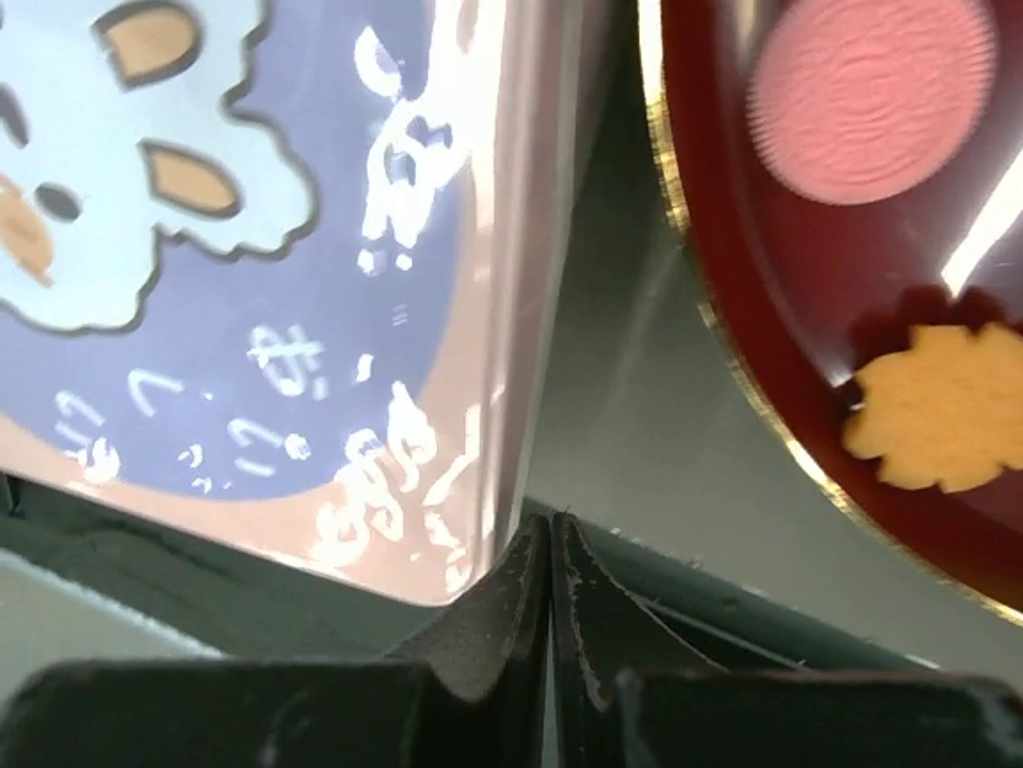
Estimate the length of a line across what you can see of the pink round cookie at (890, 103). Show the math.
Physical size ≈ 4.5 cm
Edges: (748, 103), (984, 103)
Apparent size = 984 − 748 = 236 px
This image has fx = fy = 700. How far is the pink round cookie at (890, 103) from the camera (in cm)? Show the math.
Depth = focal length × physical size ÷ apparent size = 700 × 4.5 ÷ 236 = 13.3 cm
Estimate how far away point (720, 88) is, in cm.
14.4
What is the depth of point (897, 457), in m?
0.165
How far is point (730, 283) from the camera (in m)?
0.154
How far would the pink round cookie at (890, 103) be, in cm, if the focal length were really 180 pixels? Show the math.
Depth = focal length × physical size ÷ apparent size = 180 × 4.5 ÷ 236 = 3.4 cm
